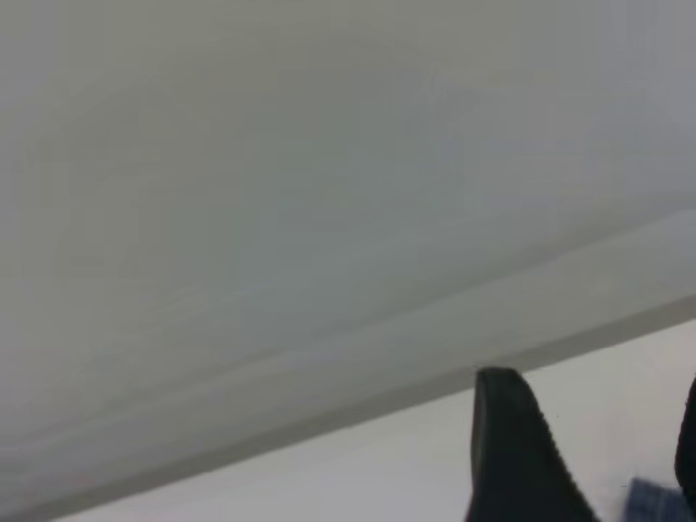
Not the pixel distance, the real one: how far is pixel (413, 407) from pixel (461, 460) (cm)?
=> ~5 cm
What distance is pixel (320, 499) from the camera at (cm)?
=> ~44 cm
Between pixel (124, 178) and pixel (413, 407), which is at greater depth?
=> pixel (413, 407)
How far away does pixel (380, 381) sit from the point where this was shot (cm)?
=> ~49 cm
